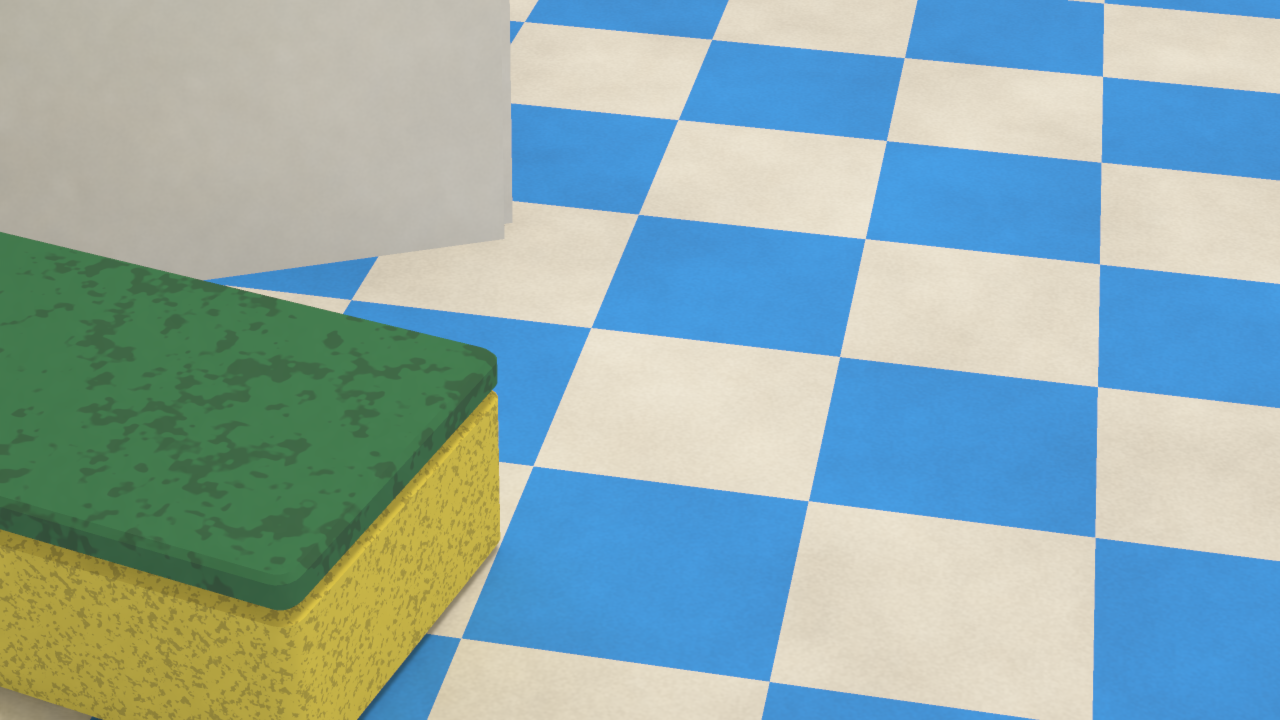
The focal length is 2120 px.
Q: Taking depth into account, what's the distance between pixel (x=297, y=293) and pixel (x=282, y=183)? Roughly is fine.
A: 22 mm.
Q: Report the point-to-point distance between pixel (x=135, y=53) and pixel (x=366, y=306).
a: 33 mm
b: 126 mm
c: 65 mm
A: c
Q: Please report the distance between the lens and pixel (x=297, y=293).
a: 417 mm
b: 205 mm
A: a
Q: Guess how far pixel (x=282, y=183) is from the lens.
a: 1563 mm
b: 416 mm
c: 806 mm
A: b
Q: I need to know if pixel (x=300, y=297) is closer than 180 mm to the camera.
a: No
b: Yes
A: a
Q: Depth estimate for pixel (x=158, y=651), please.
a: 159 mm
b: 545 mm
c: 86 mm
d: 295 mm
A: d
